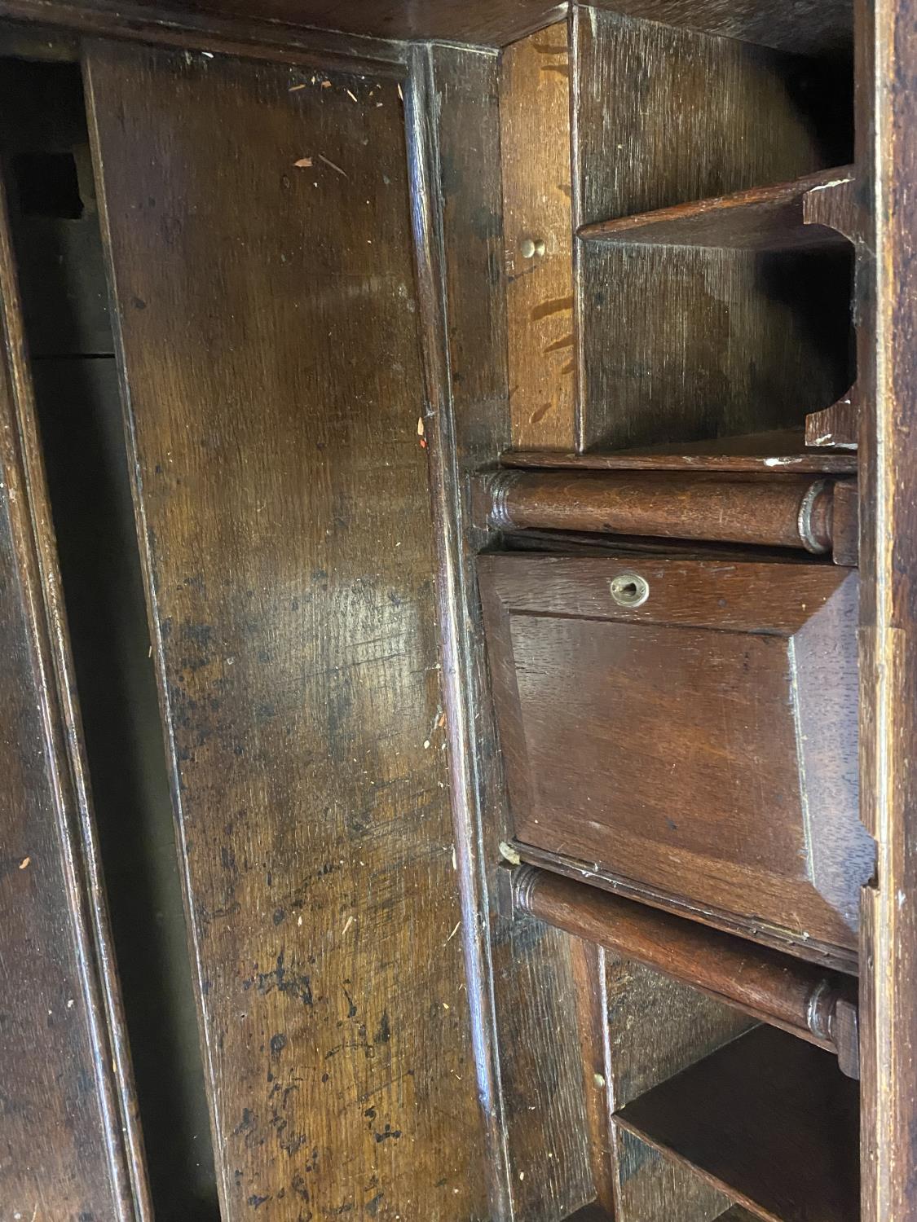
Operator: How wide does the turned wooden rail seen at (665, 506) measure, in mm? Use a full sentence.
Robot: From the image, the width of the turned wooden rail seen at (665, 506) is estimated at 33 millimetres.
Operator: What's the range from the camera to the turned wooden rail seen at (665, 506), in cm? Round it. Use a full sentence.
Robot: The turned wooden rail seen at (665, 506) appears at a camera distance of 76 centimetres.
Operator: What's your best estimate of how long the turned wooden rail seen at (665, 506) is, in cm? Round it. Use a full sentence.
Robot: The longest side of the turned wooden rail seen at (665, 506) is approximately 18 centimetres.
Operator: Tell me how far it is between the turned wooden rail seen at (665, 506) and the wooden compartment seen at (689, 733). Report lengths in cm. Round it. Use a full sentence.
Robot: A straight line from the turned wooden rail seen at (665, 506) to the wooden compartment seen at (689, 733) would be 12 centimetres long.
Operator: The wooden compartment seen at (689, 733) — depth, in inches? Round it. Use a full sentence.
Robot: Measured from the camera, the wooden compartment seen at (689, 733) is 30 inches away.
